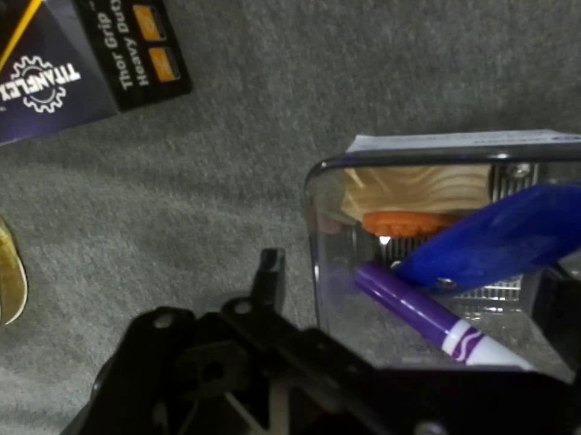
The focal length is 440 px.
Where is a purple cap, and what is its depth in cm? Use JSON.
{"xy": [427, 316], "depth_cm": 16.9}
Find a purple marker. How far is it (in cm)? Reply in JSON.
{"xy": [472, 349], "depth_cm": 16.1}
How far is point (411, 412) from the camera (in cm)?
7.3
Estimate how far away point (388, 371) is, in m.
0.09
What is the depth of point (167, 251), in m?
0.26
